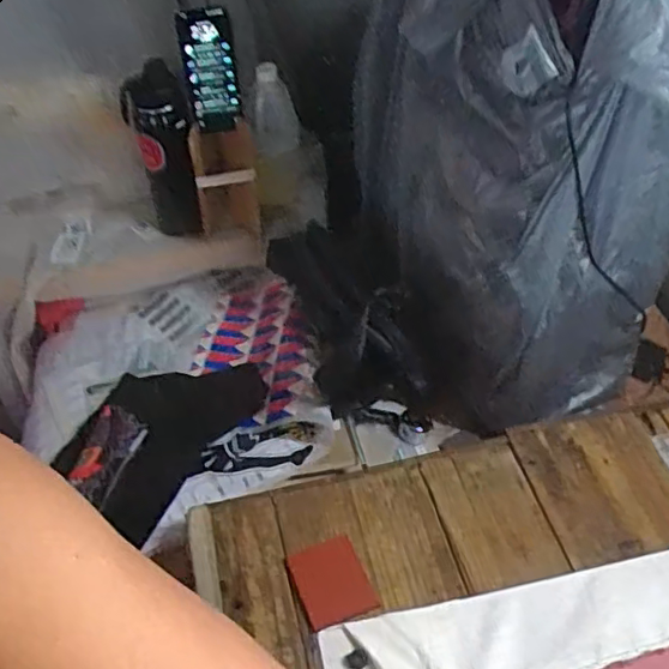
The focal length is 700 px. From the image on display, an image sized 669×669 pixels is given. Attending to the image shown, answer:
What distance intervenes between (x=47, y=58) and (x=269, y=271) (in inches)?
18.64

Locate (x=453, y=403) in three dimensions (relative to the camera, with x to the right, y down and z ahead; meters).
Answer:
(0.171, 0.099, 1.004)

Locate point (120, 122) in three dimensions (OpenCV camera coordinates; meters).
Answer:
(-0.324, -0.320, 1.061)

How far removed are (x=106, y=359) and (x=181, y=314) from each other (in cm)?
14.2

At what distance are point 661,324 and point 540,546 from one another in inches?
23.39

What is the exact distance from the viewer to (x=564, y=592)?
1.918 ft

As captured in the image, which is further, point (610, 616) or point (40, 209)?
point (40, 209)

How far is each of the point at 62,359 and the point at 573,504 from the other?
820 millimetres

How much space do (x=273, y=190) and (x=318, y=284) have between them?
0.610ft

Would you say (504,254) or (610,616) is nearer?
(610,616)

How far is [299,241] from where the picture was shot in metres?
1.114

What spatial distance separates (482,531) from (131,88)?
753 mm

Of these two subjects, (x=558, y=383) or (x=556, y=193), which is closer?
(x=556, y=193)

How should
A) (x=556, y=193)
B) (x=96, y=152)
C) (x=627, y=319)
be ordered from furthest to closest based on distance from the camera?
(x=96, y=152) → (x=627, y=319) → (x=556, y=193)

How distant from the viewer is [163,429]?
1.056 m

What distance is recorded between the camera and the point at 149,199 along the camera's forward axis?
1158 mm

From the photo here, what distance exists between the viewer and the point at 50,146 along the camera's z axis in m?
1.135

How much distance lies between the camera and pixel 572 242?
2.508 ft

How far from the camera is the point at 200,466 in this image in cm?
99.4

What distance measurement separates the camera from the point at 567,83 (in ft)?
2.208

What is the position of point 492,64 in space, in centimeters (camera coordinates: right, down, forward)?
(16.5, -28.3, 73.2)

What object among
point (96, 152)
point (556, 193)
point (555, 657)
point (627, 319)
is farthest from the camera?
point (96, 152)

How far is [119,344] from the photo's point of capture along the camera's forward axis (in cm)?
117.4
